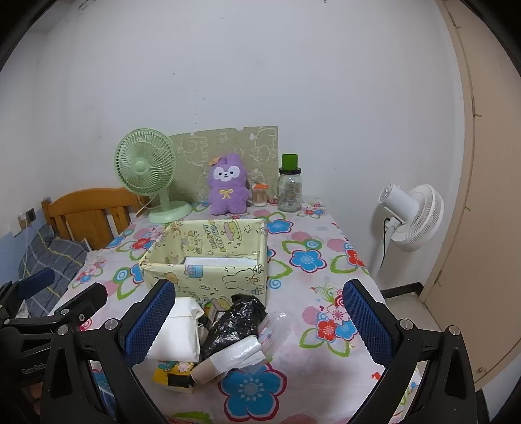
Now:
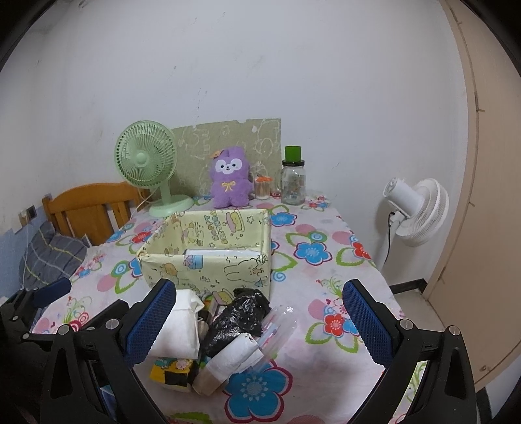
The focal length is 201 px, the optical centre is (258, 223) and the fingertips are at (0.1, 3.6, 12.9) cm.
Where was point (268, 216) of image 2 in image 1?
[265, 225]
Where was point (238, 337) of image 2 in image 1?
[236, 341]
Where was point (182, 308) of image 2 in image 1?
[183, 314]
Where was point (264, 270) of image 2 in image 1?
[260, 279]
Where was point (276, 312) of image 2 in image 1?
[270, 318]
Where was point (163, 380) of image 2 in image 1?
[166, 382]
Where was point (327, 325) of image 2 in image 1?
[320, 330]
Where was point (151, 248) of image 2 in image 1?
[152, 257]
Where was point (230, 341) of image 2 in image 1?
[228, 345]
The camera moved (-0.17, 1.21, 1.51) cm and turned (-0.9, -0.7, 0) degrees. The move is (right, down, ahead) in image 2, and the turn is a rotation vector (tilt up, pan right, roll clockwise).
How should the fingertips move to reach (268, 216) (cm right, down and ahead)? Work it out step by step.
Same point in image 1: (265, 225)
Lens distortion: small
Without the rotation = (265, 225) rotated by (0.9, 0.7, 0) degrees = (267, 222)
Parallax in y = 222 - 216 = 6 px, too small to triangulate
Depth by eye: about 36.3 cm
Right of the camera = (x - centre x) * depth / focal length = (268 - 258) * 36.3 / 201 = 1.8 cm
Down from the camera = (y - centre y) * depth / focal length = (216 - 223) * 36.3 / 201 = -1.3 cm
Offset = (right, down, depth) - fingertips = (1.8, -1.3, 36.3) - (0.1, 3.6, 12.9) = (1.7, -4.9, 23.4) cm
If I closed now, would that point be between the fingertips? no
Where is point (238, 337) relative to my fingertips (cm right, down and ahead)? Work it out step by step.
Same point in image 1: (236, 341)
Lens distortion: too large to triangulate
Depth by eye: about 19.5 cm
Right of the camera: about -2.2 cm
Down from the camera: about 12.6 cm
Offset = (right, down, depth) - fingertips = (-2.2, 12.6, 19.5) - (0.1, 3.6, 12.9) = (-2.3, 9.0, 6.6) cm
If I closed now, would that point be between the fingertips? no
